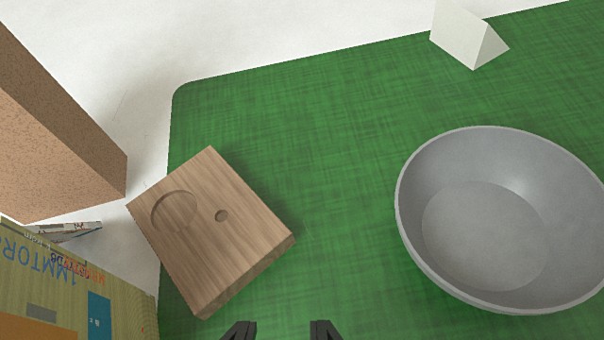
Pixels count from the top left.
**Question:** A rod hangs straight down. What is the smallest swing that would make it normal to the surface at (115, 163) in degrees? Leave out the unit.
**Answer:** 90

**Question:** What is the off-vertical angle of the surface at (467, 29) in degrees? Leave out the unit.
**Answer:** 0

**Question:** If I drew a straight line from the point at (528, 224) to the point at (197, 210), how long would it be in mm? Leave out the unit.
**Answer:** 179

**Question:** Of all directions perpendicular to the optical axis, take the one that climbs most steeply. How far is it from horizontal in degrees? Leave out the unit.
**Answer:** 34

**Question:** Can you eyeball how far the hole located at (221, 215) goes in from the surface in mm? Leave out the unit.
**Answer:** 3

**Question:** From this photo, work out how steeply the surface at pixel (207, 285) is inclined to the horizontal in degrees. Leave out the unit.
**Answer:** 0

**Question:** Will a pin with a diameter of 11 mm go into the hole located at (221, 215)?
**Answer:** No.

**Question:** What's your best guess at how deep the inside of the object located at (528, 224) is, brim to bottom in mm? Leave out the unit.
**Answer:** 30

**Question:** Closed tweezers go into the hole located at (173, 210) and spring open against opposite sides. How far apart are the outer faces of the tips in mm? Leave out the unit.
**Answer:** 28

